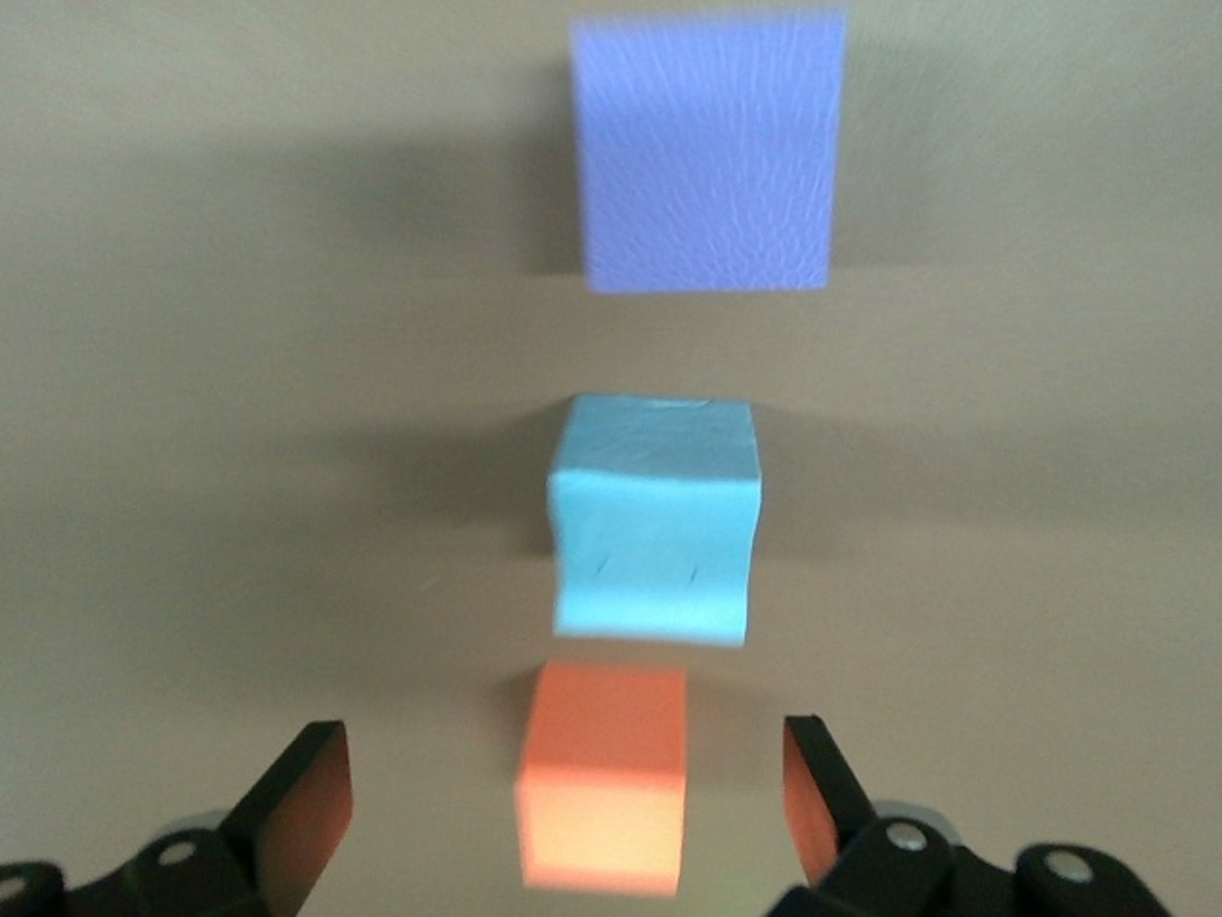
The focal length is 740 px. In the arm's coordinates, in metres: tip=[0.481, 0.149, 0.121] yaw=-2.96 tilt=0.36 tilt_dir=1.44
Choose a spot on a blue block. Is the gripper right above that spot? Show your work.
Blue block: pixel (655, 539)
Going straight down, the gripper lands at: (601, 566)
Offset right in the picture ≈ 0.016 m
Offset up in the picture ≈ 0.009 m
Picture right, in the arm's axes = (cos(yaw), sin(yaw)) = (cos(-2.96), sin(-2.96)) = (-0.984, -0.181)
Picture up, in the arm's axes = (-sin(yaw), cos(yaw)) = (0.181, -0.984)
Move = offset right × picture right + offset up × picture up = 0.016 × (-0.984, -0.181) + 0.009 × (0.181, -0.984) = (-0.014, -0.012) m
New position = tip + move = (0.481, 0.149) + (-0.014, -0.012) = (0.467, 0.137) m
Distance to move = √((-0.014)² + (-0.012)²) = 0.018 m
Lined up (within 0.02 m)? 0.018 < 0.02, so yes
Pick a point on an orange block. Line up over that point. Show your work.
Orange block: pixel (604, 799)
Going straight down, the gripper lands at: (601, 566)
Offset right in the picture ≈ -0.003 m
Offset up in the picture ≈ -0.113 m
Picture right, in the arm's axes = (cos(yaw), sin(yaw)) = (cos(-2.96), sin(-2.96)) = (-0.984, -0.181)
Picture up, in the arm's axes = (-sin(yaw), cos(yaw)) = (0.181, -0.984)
Move = offset right × picture right + offset up × picture up = -0.003 × (-0.984, -0.181) + (-0.113) × (0.181, -0.984) = (-0.018, 0.112) m
New position = tip + move = (0.481, 0.149) + (-0.018, 0.112) = (0.463, 0.261) m
Distance to move = √((-0.018)² + 0.112²) = 0.113 m
Lined up already (within 0.02 m)? 0.113 ≥ 0.02, so no
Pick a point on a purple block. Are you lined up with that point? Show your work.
Purple block: pixel (709, 153)
Going straight down, the gripper lands at: (601, 566)
Offset right in the picture ≈ 0.026 m
Offset up in the picture ≈ 0.114 m
Picture right, in the arm's axes = (cos(yaw), sin(yaw)) = (cos(-2.96), sin(-2.96)) = (-0.984, -0.181)
Picture up, in the arm's axes = (-sin(yaw), cos(yaw)) = (0.181, -0.984)
Move = offset right × picture right + offset up × picture up = 0.026 × (-0.984, -0.181) + 0.114 × (0.181, -0.984) = (-0.005, -0.117) m
New position = tip + move = (0.481, 0.149) + (-0.005, -0.117) = (0.476, 0.032) m
Distance to move = √((-0.005)² + (-0.117)²) = 0.117 m
Lined up (within 0.02 m)? 0.117 ≥ 0.02, so no
